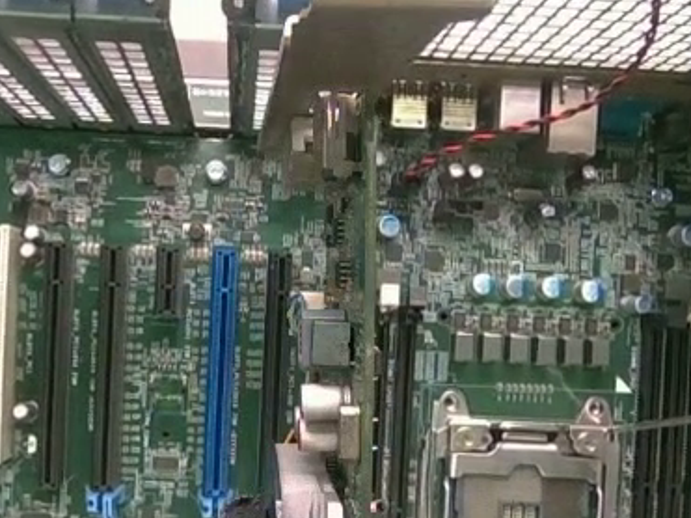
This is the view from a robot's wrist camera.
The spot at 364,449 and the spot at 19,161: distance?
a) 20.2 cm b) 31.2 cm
a)

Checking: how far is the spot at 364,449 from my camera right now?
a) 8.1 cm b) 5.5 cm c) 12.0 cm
c)

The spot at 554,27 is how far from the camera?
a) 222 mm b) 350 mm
a)

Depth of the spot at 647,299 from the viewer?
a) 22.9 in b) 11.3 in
b)

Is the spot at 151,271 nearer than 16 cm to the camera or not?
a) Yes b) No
b)

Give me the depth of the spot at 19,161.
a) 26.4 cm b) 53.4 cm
a)

